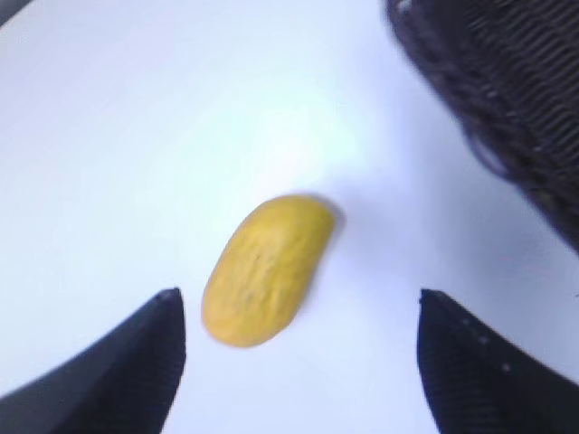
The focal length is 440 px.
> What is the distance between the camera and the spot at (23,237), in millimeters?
342 millimeters.
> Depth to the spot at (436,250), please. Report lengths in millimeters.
310 millimeters.
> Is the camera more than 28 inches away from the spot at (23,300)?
No.
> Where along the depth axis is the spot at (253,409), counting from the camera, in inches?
13.3 inches.
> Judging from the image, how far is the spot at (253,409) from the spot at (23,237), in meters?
0.218 meters.
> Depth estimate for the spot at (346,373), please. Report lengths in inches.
12.9 inches.
